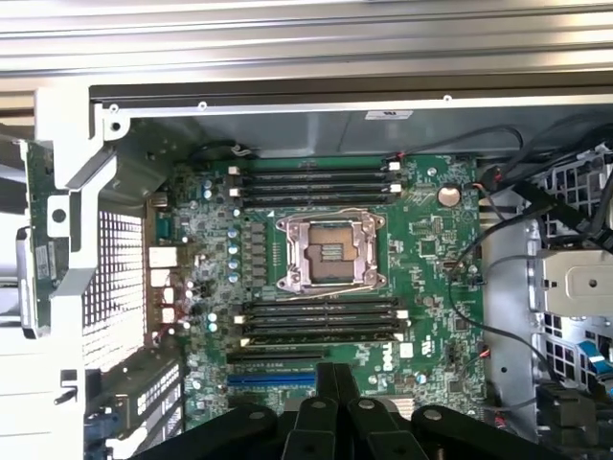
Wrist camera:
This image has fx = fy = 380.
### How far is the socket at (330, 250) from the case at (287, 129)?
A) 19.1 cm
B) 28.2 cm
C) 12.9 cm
C

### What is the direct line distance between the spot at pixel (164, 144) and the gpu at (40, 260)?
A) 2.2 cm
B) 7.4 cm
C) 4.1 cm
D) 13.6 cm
D

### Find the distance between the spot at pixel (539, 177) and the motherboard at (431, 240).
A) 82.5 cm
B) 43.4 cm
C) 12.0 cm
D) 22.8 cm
C

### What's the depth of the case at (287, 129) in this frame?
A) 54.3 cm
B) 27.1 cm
B

